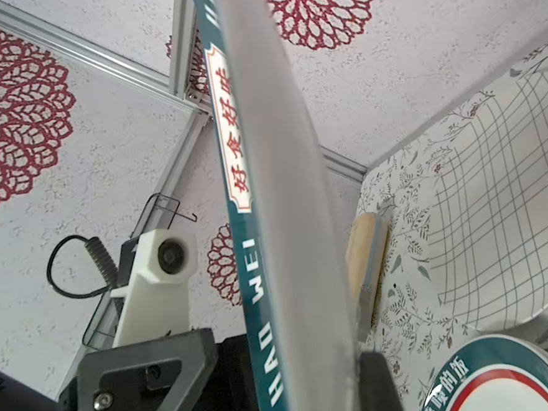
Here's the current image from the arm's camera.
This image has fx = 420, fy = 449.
Q1. Would you say point (119,32) or point (418,65) is farther from the camera?
A1. Point (119,32).

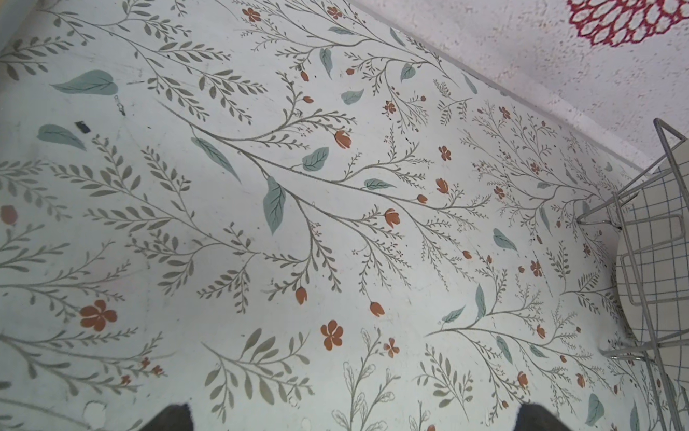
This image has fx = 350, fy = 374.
Q2. Would you say point (97,379) or point (400,26) is farther from the camera?
A2. Point (400,26).

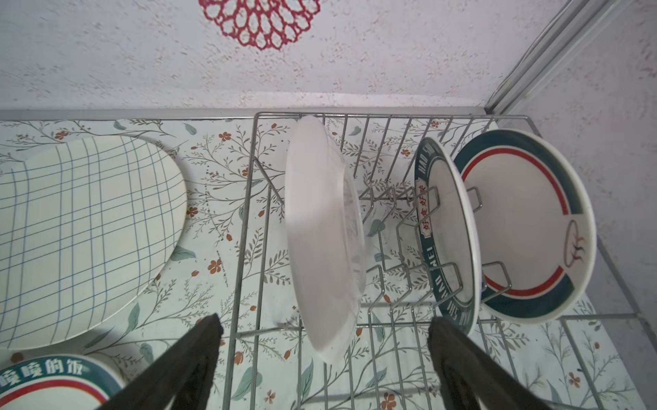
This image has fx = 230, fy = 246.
Q3. Would you say point (121,247) or point (330,39) is farther from the camera?
A3. Point (330,39).

